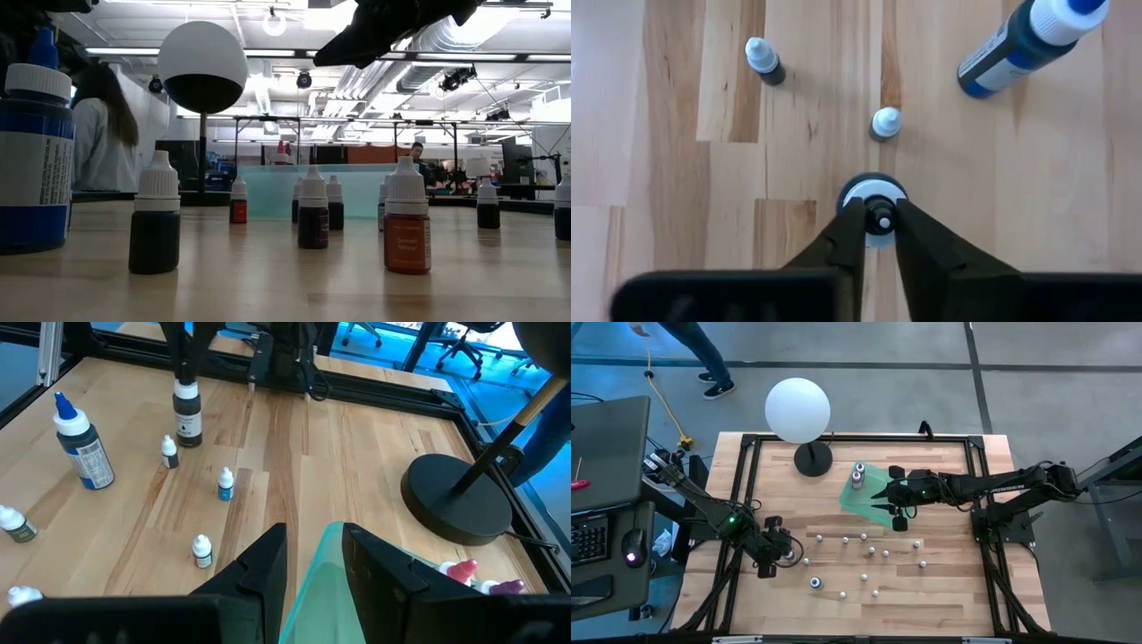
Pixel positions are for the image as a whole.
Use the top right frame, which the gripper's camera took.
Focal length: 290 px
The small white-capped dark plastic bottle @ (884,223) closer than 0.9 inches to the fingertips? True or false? true
